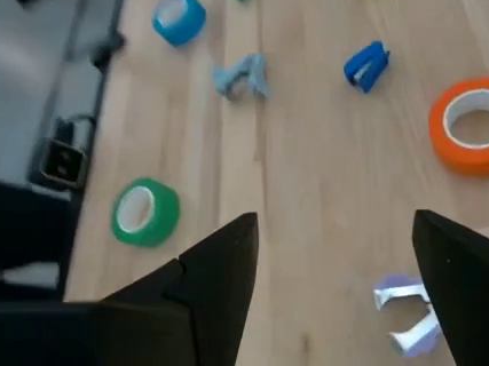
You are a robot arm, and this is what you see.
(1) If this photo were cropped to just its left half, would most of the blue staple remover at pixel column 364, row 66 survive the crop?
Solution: no
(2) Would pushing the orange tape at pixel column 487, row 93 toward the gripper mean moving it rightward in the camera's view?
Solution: no
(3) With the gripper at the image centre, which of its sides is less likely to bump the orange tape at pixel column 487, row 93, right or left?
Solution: left
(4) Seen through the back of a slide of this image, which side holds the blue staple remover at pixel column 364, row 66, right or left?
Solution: left
